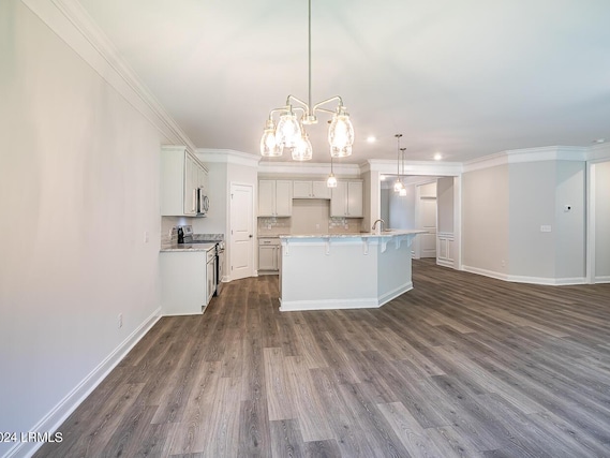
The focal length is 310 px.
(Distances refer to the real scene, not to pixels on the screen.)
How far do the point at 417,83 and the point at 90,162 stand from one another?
307 centimetres

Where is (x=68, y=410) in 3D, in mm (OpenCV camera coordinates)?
(-1549, 1190, 2150)

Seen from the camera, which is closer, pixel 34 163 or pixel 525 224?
pixel 34 163

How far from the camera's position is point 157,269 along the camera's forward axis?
4.09m

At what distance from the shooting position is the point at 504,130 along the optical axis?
482 centimetres

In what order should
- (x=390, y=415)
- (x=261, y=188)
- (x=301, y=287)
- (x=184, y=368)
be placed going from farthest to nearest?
(x=261, y=188) → (x=301, y=287) → (x=184, y=368) → (x=390, y=415)

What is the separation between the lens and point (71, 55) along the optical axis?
226 centimetres

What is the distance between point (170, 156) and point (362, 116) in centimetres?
272

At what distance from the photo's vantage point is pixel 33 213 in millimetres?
1851

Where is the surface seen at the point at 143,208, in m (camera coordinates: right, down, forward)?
(-1.82, -0.23, 3.65)

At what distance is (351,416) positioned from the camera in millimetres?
2049

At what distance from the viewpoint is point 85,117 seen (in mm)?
2423

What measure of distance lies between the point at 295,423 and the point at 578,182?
6997 millimetres

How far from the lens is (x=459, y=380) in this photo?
8.10 ft

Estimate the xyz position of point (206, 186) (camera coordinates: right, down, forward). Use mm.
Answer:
(-1916, -841, 6276)

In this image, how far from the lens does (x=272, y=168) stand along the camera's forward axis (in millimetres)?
7627

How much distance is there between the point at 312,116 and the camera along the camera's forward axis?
2.08 meters

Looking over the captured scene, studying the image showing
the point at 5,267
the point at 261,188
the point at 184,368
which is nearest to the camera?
the point at 5,267

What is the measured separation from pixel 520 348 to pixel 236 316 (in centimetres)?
329

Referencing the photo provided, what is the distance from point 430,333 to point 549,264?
4.19 meters

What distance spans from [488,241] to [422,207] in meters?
3.63

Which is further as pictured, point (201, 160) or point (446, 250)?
point (446, 250)

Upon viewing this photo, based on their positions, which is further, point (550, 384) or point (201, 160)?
point (201, 160)
